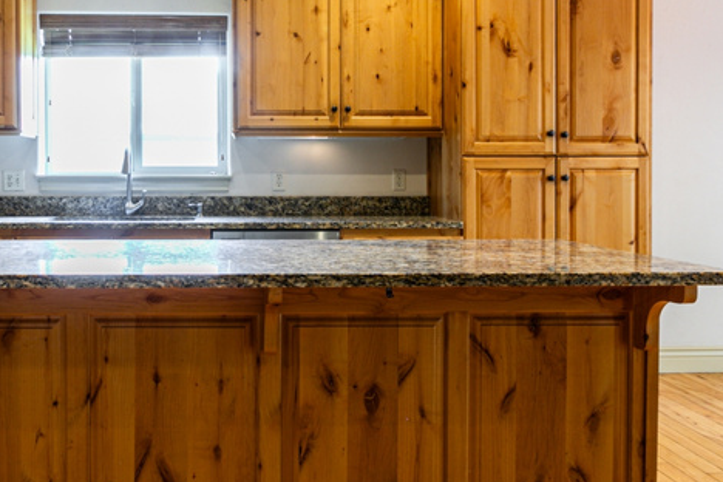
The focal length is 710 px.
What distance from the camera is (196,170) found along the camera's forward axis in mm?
4049

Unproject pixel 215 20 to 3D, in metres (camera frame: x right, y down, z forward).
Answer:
(-0.85, -1.28, 3.93)

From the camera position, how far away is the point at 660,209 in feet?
14.9

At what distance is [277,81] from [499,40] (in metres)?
1.13

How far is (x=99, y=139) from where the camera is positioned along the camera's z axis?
3.94m

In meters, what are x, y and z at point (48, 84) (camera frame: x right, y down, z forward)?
(-1.83, -0.91, 3.88)

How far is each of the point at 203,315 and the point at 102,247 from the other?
478mm

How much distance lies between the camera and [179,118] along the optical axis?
4025mm

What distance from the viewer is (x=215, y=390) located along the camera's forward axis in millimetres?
1925

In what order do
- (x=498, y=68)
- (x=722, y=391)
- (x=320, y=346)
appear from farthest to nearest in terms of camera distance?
(x=722, y=391), (x=498, y=68), (x=320, y=346)

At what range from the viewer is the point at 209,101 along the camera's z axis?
404 centimetres

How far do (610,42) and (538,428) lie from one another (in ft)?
7.51

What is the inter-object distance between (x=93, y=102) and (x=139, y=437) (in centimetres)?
260

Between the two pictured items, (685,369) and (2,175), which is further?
(685,369)

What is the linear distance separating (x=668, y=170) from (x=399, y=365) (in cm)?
313

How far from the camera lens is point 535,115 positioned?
3644mm

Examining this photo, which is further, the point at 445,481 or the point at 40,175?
the point at 40,175

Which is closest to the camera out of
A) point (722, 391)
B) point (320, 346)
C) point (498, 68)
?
point (320, 346)

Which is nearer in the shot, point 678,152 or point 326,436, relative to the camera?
point 326,436

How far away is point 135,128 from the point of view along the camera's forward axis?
397 centimetres

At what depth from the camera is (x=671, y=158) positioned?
14.8 ft

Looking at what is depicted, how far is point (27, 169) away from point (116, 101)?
2.10 feet

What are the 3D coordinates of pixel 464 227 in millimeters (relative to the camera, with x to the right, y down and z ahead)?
(487, -84, 3689)
